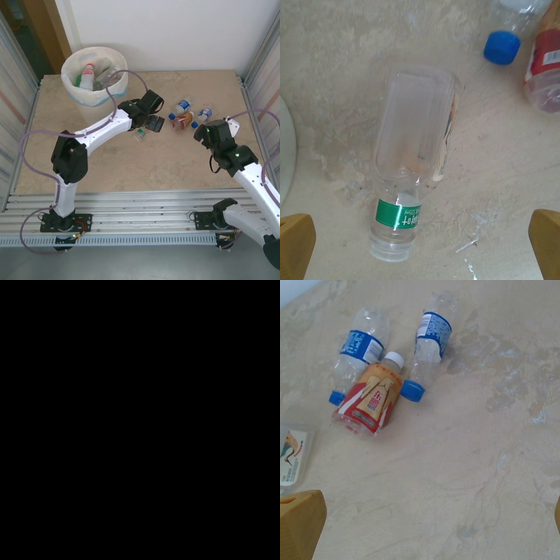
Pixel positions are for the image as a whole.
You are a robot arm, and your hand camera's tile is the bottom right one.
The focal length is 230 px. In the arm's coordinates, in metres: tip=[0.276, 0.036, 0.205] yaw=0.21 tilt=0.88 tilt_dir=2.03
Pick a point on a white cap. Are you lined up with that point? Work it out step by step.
White cap: pixel (394, 358)
Where the gripper would land, going straight down: (488, 506)
Gap right in the image ≈ -0.118 m
Gap up in the image ≈ 0.203 m
Image right, in the arm's axes = (cos(yaw), sin(yaw)) = (cos(0.21), sin(0.21)) = (0.978, 0.208)
Image up, in the arm's axes = (-sin(yaw), cos(yaw)) = (-0.208, 0.978)
Move = gap right × image right + gap up × image up = -0.118 × (0.978, 0.208) + 0.203 × (-0.208, 0.978) = (-0.158, 0.174) m
New position = tip + move = (0.276, 0.036) + (-0.158, 0.174) = (0.118, 0.210) m
Length of the move = √((-0.158)² + 0.174²) = 0.235 m
Lined up (within 0.02 m)? 0.235 ≥ 0.02, so no
